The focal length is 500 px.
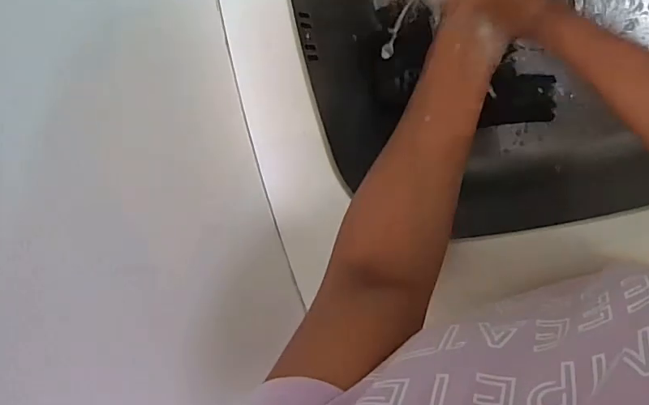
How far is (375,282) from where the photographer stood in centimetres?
32.6

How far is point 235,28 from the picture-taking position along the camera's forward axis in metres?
0.419

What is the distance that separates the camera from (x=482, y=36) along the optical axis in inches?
13.82

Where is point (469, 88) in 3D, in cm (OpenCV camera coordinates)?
(10.8, -8.6, 35.6)

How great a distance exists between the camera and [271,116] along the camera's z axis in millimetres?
427

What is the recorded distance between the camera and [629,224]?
0.352m

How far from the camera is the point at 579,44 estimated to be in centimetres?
30.6

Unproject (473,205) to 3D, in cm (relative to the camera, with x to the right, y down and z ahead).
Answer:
(17.5, 0.5, 57.1)

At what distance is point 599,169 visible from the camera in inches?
19.15

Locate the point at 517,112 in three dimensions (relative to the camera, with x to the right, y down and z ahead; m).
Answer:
(0.213, -0.100, 0.519)

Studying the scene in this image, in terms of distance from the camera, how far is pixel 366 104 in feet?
1.669

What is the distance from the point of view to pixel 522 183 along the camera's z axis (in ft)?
1.766
